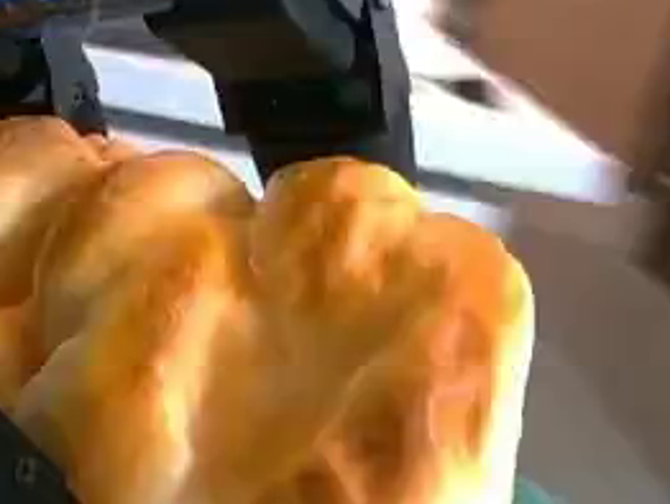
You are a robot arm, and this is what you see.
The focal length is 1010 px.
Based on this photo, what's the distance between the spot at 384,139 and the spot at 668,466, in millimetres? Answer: The distance is about 2073 mm.
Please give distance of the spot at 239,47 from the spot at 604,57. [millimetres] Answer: That's roughly 3224 mm.
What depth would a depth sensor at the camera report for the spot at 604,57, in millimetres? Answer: 3188 mm or so.
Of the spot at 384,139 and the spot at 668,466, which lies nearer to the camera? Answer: The spot at 384,139 sits closer.
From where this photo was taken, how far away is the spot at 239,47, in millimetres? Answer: The camera is 134 mm from the spot at 239,47.
